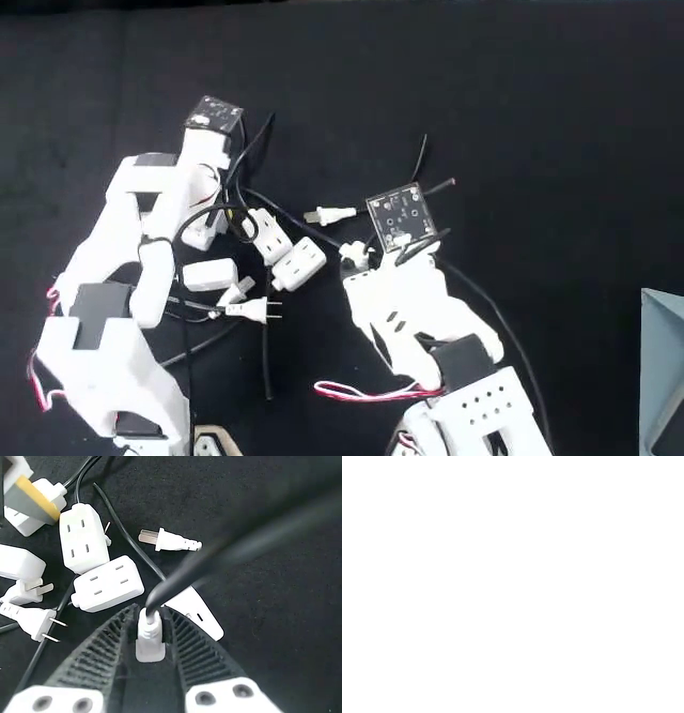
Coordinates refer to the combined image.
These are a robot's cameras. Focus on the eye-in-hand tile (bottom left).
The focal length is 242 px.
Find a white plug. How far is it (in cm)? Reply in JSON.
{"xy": [148, 645], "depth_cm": 12.3}
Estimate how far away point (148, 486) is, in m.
0.235
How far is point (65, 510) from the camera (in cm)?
23.1
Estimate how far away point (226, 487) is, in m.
0.228
